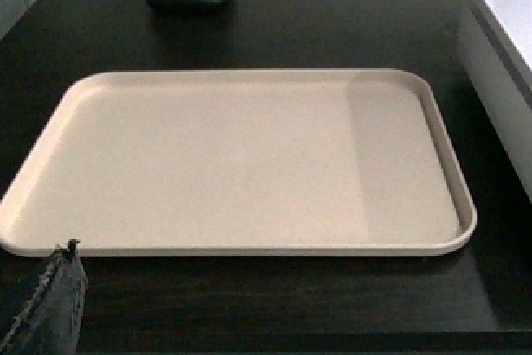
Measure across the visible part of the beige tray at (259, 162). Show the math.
True size ≈ 30.8 cm
Endpoints: (25, 162), (456, 162)
Apparent size = 456 - 25 = 431 px
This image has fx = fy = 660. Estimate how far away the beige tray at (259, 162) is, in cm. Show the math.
Depth = focal length * true size / apparent size = 660 * 30.8 / 431 = 47.2 cm
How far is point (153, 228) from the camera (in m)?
0.43
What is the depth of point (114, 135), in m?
0.52
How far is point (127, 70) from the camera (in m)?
0.59
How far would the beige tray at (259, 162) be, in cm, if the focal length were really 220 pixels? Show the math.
Depth = focal length * true size / apparent size = 220 * 30.8 / 431 = 15.7 cm
